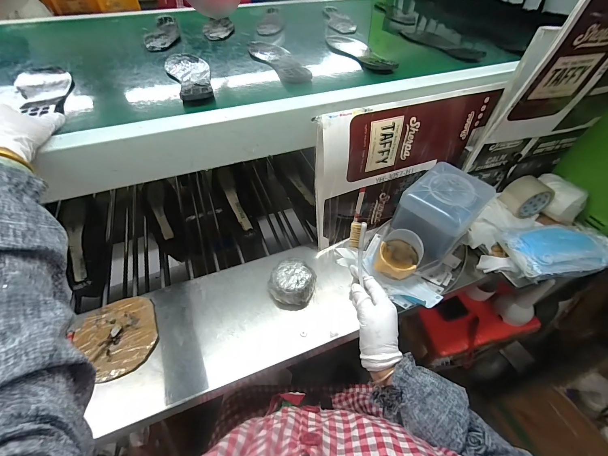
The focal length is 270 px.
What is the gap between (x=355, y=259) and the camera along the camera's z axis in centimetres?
64.3

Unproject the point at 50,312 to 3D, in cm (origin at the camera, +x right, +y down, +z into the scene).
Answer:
(-21.6, 7.2, 23.0)

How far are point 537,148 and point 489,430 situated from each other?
0.665 m

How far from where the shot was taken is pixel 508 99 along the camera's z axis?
521 millimetres

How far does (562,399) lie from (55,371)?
110.7cm

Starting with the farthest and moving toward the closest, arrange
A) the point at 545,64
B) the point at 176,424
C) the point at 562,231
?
1. the point at 176,424
2. the point at 562,231
3. the point at 545,64

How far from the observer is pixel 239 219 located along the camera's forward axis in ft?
2.359

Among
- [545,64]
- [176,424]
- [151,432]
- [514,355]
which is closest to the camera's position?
[545,64]

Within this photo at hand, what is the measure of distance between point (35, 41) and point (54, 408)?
941 millimetres

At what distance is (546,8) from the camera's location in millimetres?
717

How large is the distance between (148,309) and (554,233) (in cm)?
90.5

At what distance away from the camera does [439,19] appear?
1030 mm

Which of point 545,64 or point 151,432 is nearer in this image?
point 545,64

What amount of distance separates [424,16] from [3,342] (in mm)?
1480

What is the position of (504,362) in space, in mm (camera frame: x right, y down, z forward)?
(770, 517, 1033)

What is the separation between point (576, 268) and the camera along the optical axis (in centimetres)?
58.1

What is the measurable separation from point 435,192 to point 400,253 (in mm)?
155

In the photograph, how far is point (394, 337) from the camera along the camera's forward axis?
0.394m

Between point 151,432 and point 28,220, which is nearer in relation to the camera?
point 28,220

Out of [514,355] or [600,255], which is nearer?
[600,255]

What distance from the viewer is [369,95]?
0.486 metres

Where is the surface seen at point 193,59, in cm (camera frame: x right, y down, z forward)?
(-24.9, -38.0, 60.7)

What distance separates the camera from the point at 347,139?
50.1cm
